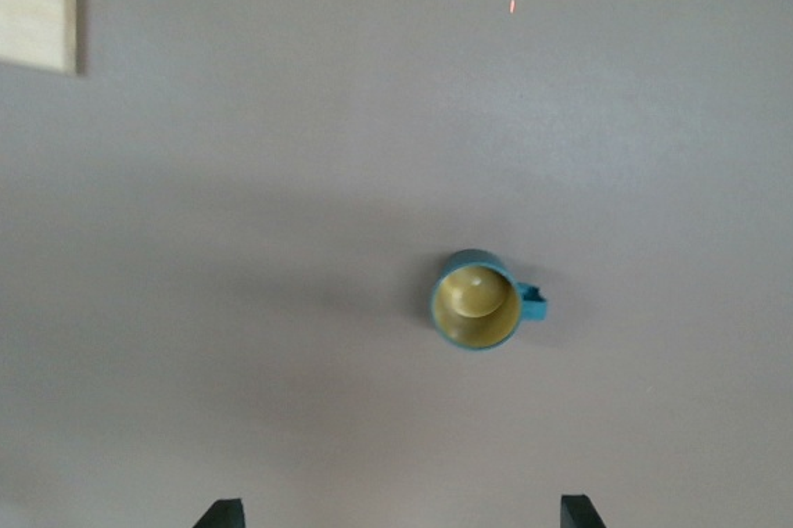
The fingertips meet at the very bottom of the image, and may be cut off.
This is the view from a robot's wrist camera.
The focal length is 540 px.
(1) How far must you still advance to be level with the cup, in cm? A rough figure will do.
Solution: About 40 cm along the axis.
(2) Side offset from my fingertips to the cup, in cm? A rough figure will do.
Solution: Approximately 6 cm right.
